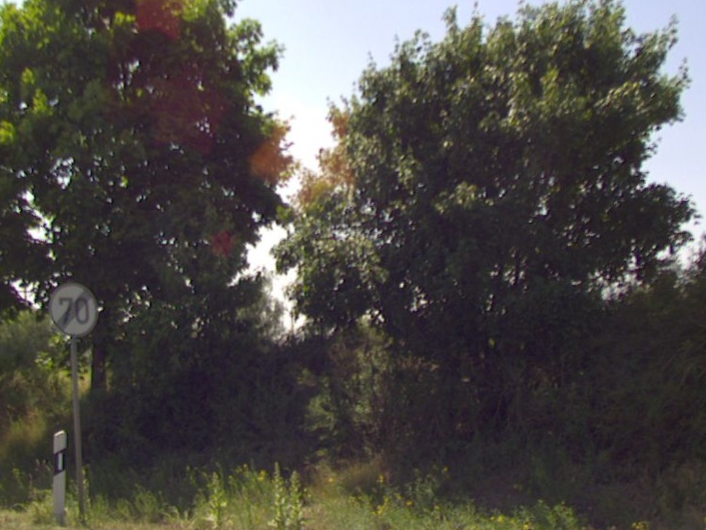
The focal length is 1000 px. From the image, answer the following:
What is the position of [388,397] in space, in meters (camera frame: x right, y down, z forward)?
(0.48, 1.77, 13.66)

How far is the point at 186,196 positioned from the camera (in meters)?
16.8

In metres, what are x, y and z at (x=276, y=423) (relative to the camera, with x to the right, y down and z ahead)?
(-1.17, 2.32, 14.89)

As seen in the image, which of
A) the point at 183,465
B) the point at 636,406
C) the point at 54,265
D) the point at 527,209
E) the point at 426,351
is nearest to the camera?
the point at 636,406

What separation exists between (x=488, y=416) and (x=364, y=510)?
3177 millimetres

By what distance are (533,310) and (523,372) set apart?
0.88 m

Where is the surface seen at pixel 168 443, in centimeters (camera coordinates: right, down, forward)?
(-297, 276, 1562)

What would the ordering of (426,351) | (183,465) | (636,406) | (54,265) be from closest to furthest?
(636,406) < (426,351) < (183,465) < (54,265)

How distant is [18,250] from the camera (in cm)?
1780

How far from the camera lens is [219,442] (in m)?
15.3

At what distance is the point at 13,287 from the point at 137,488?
19.9 feet

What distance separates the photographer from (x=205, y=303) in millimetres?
15184

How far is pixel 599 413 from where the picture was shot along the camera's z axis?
1213 cm

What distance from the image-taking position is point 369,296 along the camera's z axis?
13.6 m

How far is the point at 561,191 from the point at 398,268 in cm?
223

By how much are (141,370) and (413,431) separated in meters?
4.45

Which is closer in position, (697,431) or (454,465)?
(697,431)

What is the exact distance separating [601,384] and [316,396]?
13.6ft

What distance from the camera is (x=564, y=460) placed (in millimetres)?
11991

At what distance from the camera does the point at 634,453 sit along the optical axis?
12.0 meters

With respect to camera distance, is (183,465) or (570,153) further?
(183,465)

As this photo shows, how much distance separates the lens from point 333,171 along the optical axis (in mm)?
15047

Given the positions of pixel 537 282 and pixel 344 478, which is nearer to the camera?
pixel 344 478
